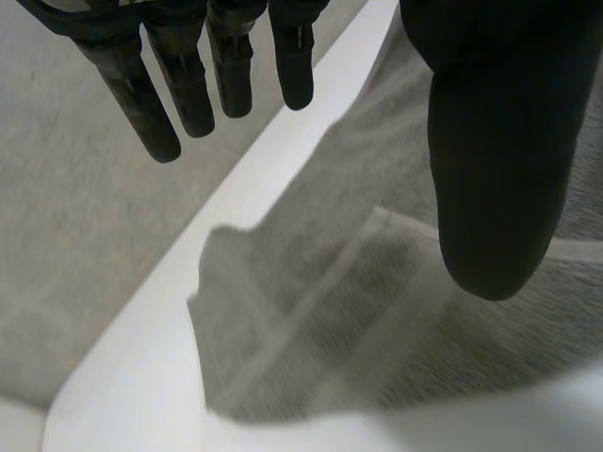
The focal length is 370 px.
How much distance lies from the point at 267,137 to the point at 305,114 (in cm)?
9.2

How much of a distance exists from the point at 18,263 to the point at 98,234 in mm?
118

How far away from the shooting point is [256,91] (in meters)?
0.708

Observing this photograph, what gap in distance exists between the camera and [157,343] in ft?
1.594

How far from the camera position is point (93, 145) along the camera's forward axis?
0.591 m

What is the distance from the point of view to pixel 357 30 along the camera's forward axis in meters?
0.737

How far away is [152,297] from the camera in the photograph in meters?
0.600

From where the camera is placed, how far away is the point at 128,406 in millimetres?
433

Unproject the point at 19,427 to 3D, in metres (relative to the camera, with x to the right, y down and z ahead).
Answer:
(-0.424, 0.298, 0.550)

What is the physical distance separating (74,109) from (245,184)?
286mm

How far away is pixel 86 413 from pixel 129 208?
31.8 centimetres

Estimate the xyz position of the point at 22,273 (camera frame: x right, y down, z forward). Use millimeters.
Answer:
(-438, 70, 573)

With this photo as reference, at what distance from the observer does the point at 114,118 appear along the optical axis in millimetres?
599

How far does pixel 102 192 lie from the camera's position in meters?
0.609

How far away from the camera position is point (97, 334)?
64.2 centimetres

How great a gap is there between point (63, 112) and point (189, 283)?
33.0 cm

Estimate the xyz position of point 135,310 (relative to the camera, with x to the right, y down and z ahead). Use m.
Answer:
(-0.278, 0.135, 0.612)

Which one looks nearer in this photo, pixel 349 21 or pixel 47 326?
pixel 47 326

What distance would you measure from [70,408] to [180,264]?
265mm
